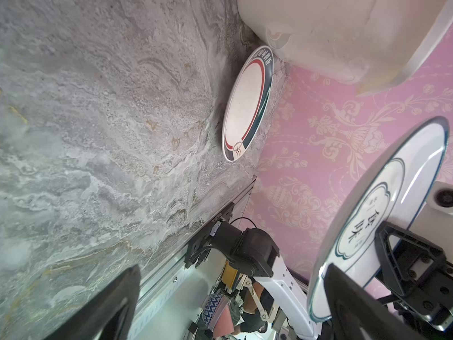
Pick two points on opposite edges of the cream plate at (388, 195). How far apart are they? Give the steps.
Actual size ~ 17.5 cm
Opposite edges: (308, 310), (445, 118)
Apparent size = sqrt((445 - 308)**2 + (310 - 118)**2) = 236 px
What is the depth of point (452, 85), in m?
0.475
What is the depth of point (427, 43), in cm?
13.6
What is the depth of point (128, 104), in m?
0.144
